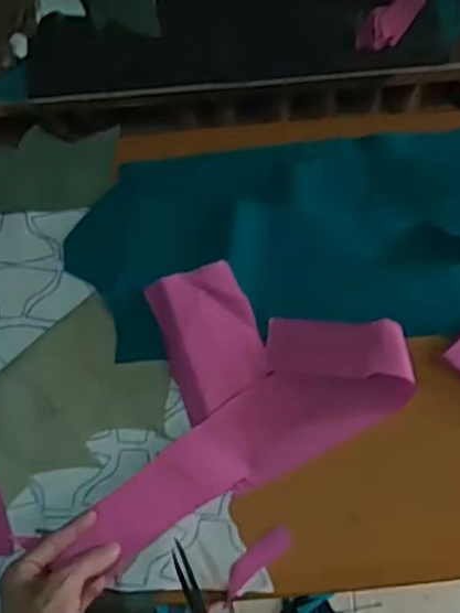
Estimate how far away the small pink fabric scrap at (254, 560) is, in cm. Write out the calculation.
Edges: (226, 591), (288, 532)
Real size ≈ 7.8 cm
Apparent size = √((288 − 226)² + (591 − 532)²) = 86 px
Focal length ≈ 690 px
Depth = focal length × real size / apparent size = 690 × 7.8 / 86 = 62.6 cm
